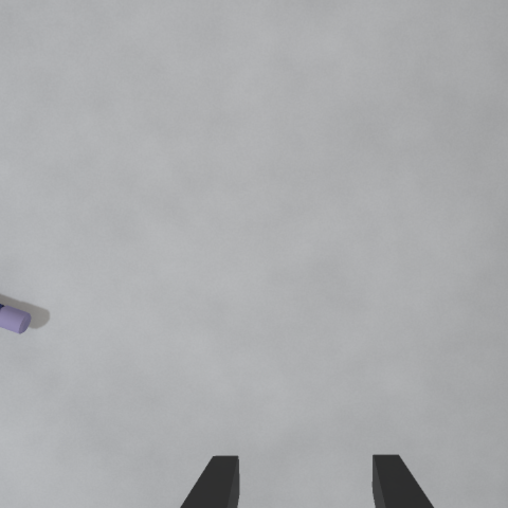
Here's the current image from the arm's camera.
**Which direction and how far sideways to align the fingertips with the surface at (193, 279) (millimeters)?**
left by 46 mm

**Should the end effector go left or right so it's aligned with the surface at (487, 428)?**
right

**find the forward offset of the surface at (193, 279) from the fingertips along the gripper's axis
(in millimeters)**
approx. 103 mm

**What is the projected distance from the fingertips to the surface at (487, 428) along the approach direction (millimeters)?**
approx. 106 mm

